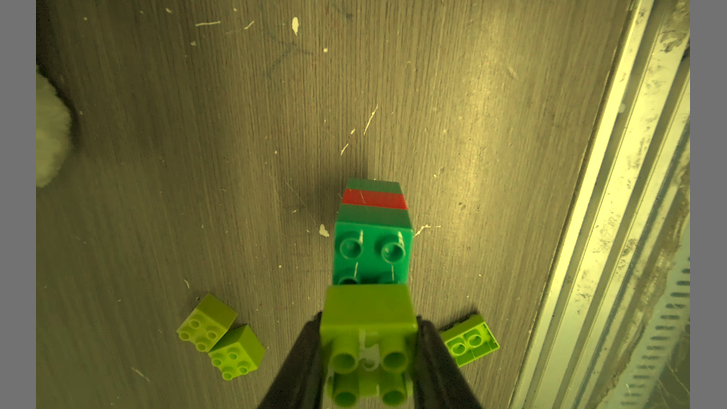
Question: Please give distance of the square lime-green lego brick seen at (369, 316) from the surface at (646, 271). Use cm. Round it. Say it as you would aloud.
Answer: Twenty-seven centimetres

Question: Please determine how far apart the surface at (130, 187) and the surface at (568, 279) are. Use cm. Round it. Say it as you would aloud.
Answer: Thirty-six centimetres

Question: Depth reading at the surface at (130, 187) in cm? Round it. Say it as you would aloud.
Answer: Twenty centimetres

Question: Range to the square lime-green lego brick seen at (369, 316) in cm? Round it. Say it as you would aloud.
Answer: Eight centimetres

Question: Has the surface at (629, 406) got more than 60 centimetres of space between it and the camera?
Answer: Nope

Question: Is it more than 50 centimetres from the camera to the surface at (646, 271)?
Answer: Nope

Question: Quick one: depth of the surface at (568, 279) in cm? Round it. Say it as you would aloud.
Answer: Twenty-two centimetres

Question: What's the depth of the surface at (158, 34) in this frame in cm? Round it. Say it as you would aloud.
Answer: Seventeen centimetres

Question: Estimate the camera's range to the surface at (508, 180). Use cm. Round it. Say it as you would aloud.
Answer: Twenty centimetres

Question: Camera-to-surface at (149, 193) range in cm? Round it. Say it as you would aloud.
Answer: Twenty centimetres

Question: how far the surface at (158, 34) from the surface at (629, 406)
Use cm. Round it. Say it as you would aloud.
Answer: Fifty-one centimetres

